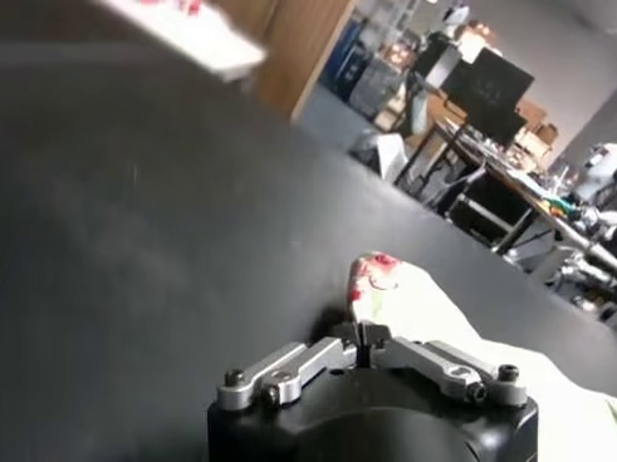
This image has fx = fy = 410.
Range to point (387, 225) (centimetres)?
Around 48cm

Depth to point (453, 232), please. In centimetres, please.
Around 60cm

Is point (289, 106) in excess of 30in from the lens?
Yes

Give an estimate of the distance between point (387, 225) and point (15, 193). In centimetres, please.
Around 35cm

